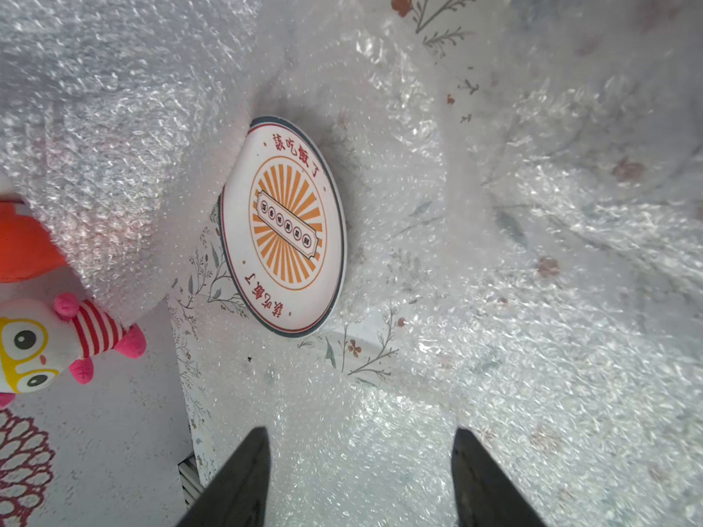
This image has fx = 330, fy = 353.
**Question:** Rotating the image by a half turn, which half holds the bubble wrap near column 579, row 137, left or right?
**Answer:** left

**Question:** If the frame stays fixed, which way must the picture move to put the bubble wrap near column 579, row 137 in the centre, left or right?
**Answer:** left

